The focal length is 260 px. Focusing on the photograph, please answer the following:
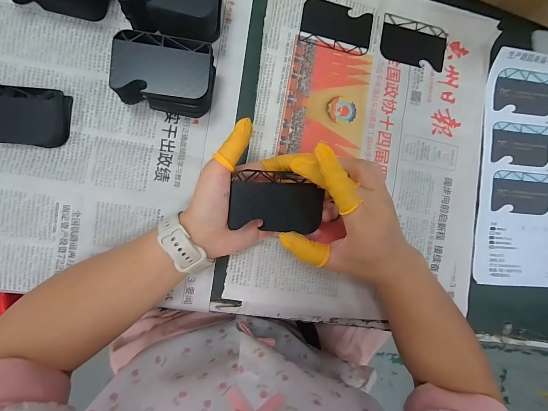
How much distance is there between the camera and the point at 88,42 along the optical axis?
27.2 cm

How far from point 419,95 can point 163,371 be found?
41.2cm

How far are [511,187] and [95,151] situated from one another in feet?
1.623

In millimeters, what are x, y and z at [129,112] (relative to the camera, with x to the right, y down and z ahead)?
(-153, -98, 280)

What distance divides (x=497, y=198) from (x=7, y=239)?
21.89 inches

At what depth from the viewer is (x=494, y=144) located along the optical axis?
0.334 m

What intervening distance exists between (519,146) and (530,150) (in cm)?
2.0

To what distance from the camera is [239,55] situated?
0.296 meters

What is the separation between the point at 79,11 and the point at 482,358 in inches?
21.16

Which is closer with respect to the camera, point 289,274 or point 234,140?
point 234,140

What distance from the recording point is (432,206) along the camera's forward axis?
0.320 m

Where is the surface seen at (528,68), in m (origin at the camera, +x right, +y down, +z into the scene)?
(0.321, -0.173, 0.334)

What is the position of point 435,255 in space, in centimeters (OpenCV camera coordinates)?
(19.6, 6.1, 32.0)

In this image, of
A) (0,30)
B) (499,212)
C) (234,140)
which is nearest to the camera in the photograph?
(234,140)

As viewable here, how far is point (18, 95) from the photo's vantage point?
0.834ft

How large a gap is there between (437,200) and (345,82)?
0.179m

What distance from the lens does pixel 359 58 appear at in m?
0.309

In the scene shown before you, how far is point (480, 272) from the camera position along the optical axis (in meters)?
0.335

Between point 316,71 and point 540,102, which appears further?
point 540,102

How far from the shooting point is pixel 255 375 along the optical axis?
0.801 ft

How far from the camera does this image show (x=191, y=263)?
9.16 inches

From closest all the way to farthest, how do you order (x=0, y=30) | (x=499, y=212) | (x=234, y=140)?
(x=234, y=140), (x=0, y=30), (x=499, y=212)
